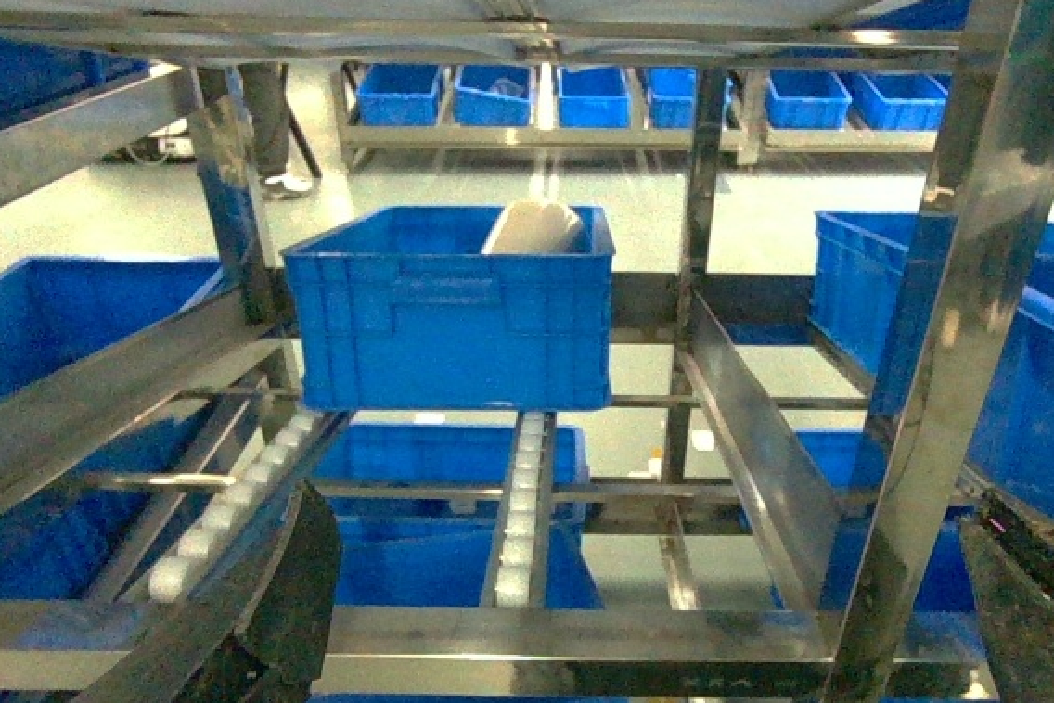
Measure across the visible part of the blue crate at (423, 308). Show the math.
Actual span ≈ 30.3 cm
Endpoints: (297, 308), (609, 308)
Span in pixels = 609 − 297 = 312 px
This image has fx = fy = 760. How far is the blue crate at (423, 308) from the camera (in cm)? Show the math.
Distance from the camera = focal length × actual span / span in pixels = 760 × 30.3 / 312 = 73.8 cm
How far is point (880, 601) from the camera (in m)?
0.421
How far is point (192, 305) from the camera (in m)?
0.960
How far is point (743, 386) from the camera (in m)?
0.750
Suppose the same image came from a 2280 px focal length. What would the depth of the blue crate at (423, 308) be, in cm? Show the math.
Distance from the camera = focal length × actual span / span in pixels = 2280 × 30.3 / 312 = 221.4 cm
